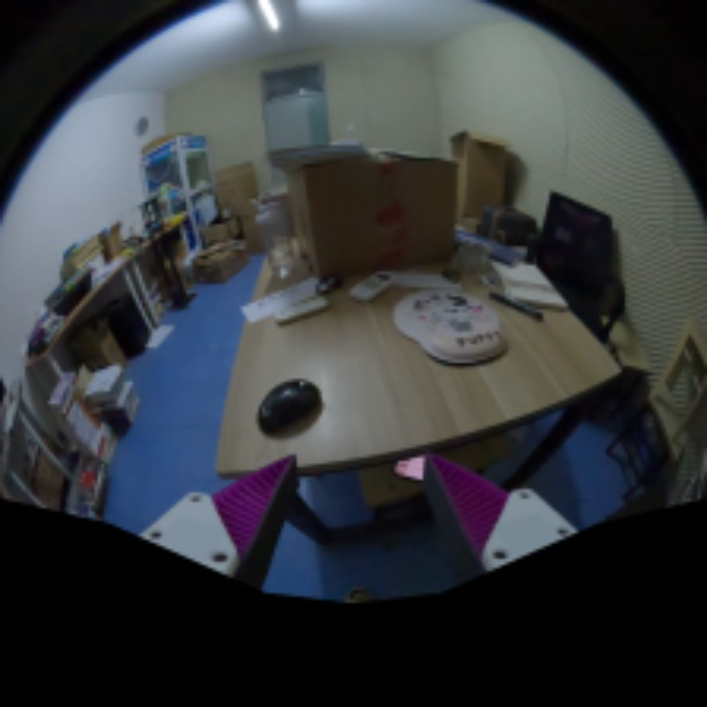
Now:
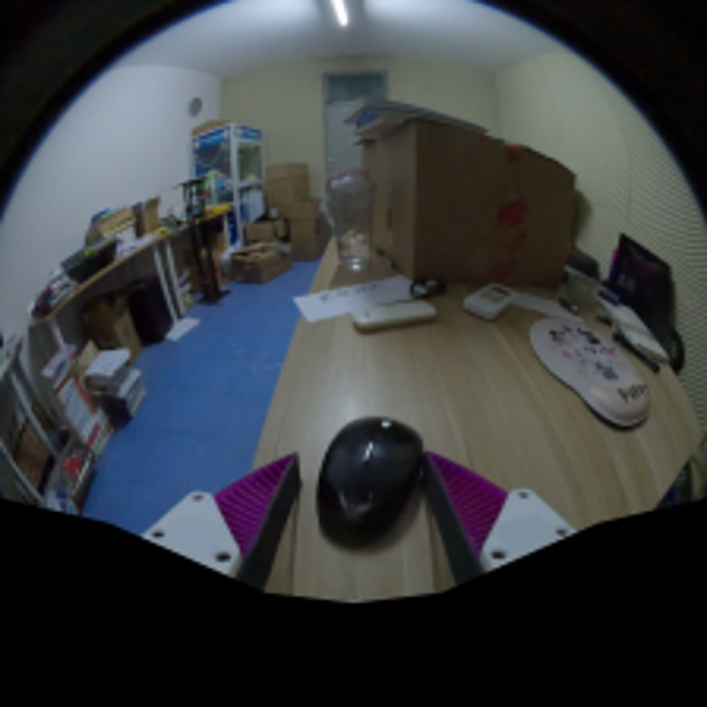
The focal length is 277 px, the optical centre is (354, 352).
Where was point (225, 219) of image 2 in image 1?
[182, 227]
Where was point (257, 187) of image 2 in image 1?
[207, 192]
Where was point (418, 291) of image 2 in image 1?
[321, 289]
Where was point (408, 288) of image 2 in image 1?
[314, 288]
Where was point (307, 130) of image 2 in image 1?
[249, 130]
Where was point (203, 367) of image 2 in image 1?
[184, 367]
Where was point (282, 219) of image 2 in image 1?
[234, 218]
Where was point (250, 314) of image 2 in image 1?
[217, 312]
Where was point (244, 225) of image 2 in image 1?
[200, 230]
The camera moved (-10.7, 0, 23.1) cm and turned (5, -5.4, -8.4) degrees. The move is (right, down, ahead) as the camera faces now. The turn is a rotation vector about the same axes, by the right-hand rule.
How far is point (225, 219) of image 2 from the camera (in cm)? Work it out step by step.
Match in image 1: (182, 227)
Lens distortion: too large to triangulate
Depth ~ 260.0 cm
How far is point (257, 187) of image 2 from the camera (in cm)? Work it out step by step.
Match in image 1: (207, 192)
Lens distortion: too large to triangulate
Depth ~ 292.9 cm
